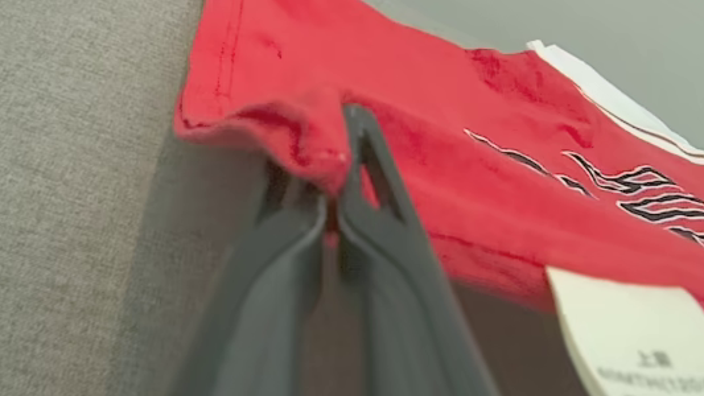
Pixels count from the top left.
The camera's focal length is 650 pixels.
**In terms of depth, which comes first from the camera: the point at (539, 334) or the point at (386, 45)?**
The point at (539, 334) is in front.

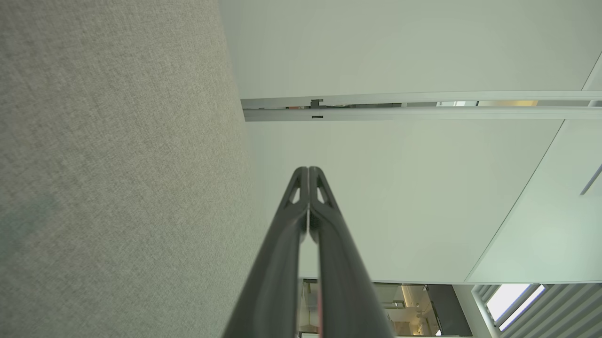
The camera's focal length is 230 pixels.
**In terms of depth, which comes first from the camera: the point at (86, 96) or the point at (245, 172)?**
The point at (86, 96) is in front.

